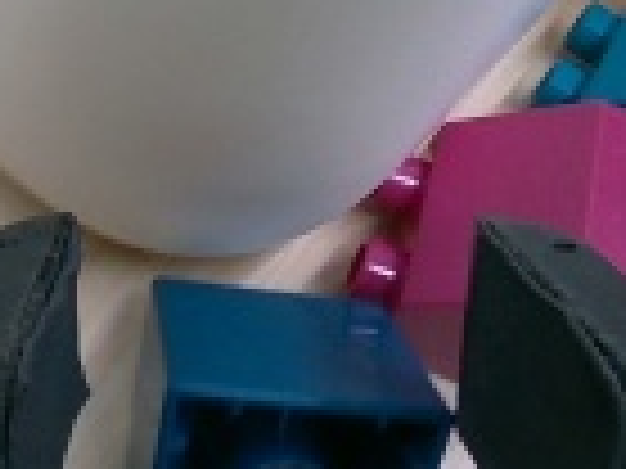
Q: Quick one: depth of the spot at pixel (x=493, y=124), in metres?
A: Maybe 0.142 metres.
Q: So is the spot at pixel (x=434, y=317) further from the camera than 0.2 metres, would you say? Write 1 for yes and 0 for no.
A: 0
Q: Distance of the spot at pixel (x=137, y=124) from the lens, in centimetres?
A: 10.4 centimetres.
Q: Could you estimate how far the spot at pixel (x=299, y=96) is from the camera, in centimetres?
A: 9.9 centimetres or so.
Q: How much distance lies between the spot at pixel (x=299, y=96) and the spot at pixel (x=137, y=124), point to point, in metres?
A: The distance is about 0.018 metres.
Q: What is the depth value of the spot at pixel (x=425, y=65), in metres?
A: Close to 0.105 metres.
